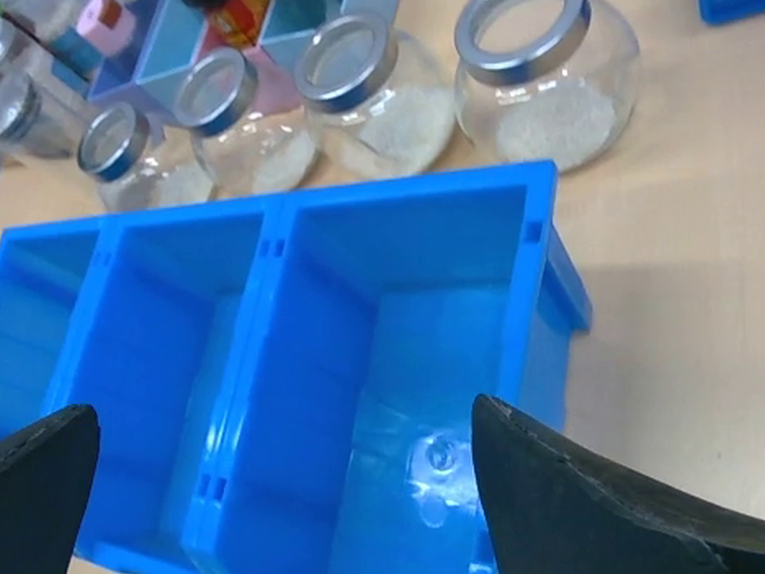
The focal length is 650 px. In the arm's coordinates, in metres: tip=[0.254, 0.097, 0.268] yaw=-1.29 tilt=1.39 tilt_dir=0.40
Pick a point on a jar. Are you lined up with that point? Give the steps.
Jar: at (551, 95)
Spot straight below the gripper: (555, 551)
Gap right in the picture ≈ 0.059 m
Gap up in the picture ≈ 0.211 m
Picture right, in the arm's axes = (cos(yaw), sin(yaw)) = (cos(-1.29), sin(-1.29)) = (0.277, -0.961)
Picture up, in the arm's axes = (-sin(yaw), cos(yaw)) = (0.961, 0.277)
Move = gap right × picture right + gap up × picture up = 0.059 × (0.277, -0.961) + 0.211 × (0.961, 0.277) = (0.219, 0.002) m
Goal = tip + move = (0.254, 0.097) + (0.219, 0.002) = (0.473, 0.099) m
Distance to move = √(0.219² + 0.002²) = 0.219 m
Lined up (within 0.02 m)? 0.219 ≥ 0.02, so no
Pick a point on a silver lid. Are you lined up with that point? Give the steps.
Silver lid: at (510, 67)
Spot straight below the gripper: (555, 551)
Gap right in the picture ≈ 0.046 m (measured parallel to the ground, though from here the point appears left of the landing spot)
Gap up in the picture ≈ 0.216 m
Picture right, in the arm's axes = (cos(yaw), sin(yaw)) = (cos(-1.29), sin(-1.29)) = (0.277, -0.961)
Picture up, in the arm's axes = (-sin(yaw), cos(yaw)) = (0.961, 0.277)
Move = gap right × picture right + gap up × picture up = 0.046 × (0.277, -0.961) + 0.216 × (0.961, 0.277) = (0.220, 0.016) m
Goal = tip + move = (0.254, 0.097) + (0.220, 0.016) = (0.474, 0.113) m
Distance to move = √(0.220² + 0.016²) = 0.221 m
Lined up (within 0.02 m)? 0.221 ≥ 0.02, so no
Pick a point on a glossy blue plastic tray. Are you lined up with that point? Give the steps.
Glossy blue plastic tray: at (281, 357)
Spot straight below the gripper: (555, 551)
Gap right in the picture ≈ -0.105 m
Gap up in the picture ≈ 0.100 m
Picture right, in the arm's axes = (cos(yaw), sin(yaw)) = (cos(-1.29), sin(-1.29)) = (0.277, -0.961)
Picture up, in the arm's axes = (-sin(yaw), cos(yaw)) = (0.961, 0.277)
Move = gap right × picture right + gap up × picture up = -0.105 × (0.277, -0.961) + 0.100 × (0.961, 0.277) = (0.067, 0.129) m
Goal = tip + move = (0.254, 0.097) + (0.067, 0.129) = (0.321, 0.226) m
Distance to move = √(0.067² + 0.129²) = 0.145 m
Lined up (within 0.02 m)? 0.145 ≥ 0.02, so no
